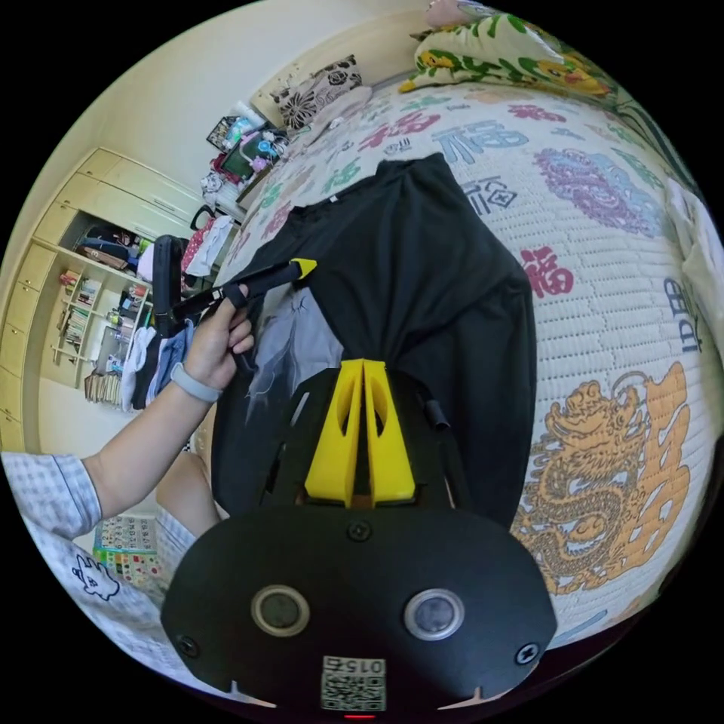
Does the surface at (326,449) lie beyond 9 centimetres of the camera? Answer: No.
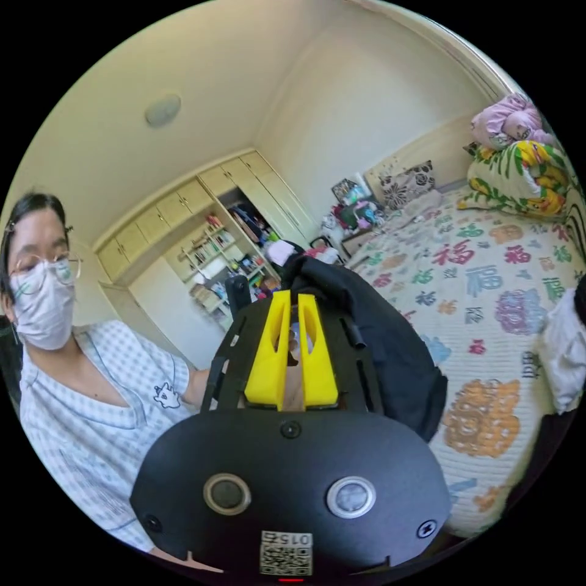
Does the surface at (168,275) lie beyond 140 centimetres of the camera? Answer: Yes.
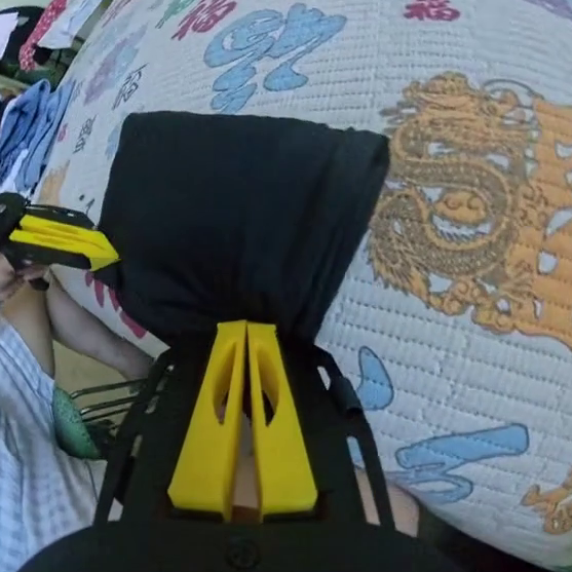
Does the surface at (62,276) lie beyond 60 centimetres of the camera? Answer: No.
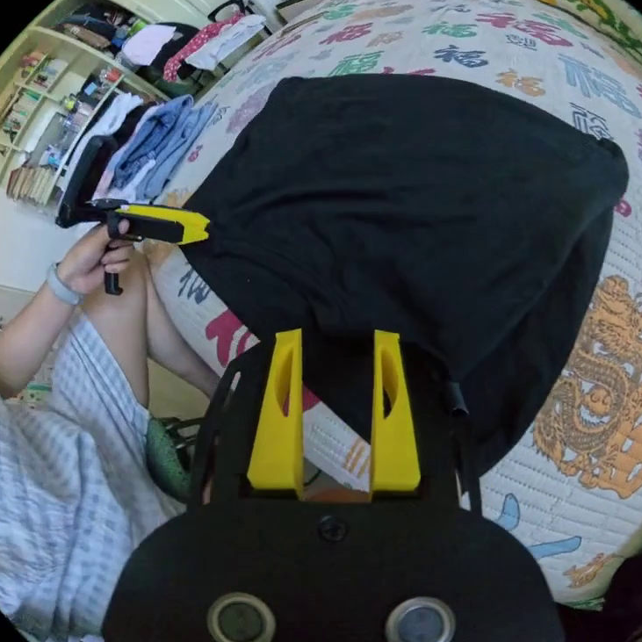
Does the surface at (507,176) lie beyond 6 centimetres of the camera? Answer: Yes.
